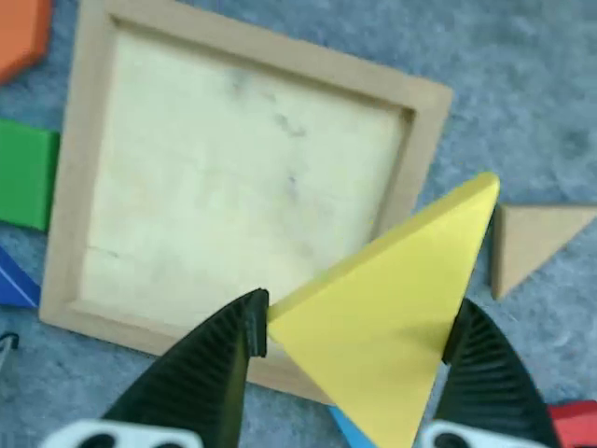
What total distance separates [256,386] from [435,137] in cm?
11.5

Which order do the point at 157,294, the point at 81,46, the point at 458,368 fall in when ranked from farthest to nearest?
the point at 157,294 > the point at 81,46 > the point at 458,368

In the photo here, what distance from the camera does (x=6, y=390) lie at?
0.172 m

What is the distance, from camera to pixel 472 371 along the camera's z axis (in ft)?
0.293

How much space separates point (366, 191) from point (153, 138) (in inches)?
3.00

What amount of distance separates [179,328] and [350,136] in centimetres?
9.6

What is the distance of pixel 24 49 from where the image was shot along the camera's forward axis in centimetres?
13.5

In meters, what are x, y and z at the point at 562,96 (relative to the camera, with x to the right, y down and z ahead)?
(0.085, -0.043, 0.141)

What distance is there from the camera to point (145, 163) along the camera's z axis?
0.148m

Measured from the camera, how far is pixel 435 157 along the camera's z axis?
14.7 centimetres

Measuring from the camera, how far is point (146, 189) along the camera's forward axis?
0.493 feet

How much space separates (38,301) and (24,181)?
0.147ft

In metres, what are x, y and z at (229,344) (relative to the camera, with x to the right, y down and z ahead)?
(-0.018, 0.028, 0.097)

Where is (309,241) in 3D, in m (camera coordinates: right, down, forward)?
(0.000, 0.006, 0.152)

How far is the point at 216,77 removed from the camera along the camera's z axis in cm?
14.0

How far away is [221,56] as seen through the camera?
0.449 ft

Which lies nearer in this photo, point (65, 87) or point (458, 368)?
point (458, 368)

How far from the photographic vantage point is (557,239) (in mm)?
143

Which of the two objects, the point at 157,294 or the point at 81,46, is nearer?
the point at 81,46

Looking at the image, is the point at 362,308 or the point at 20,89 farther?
the point at 20,89

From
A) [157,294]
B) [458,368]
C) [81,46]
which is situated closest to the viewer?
[458,368]

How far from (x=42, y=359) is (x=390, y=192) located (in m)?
0.151

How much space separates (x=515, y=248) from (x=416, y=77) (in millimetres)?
67
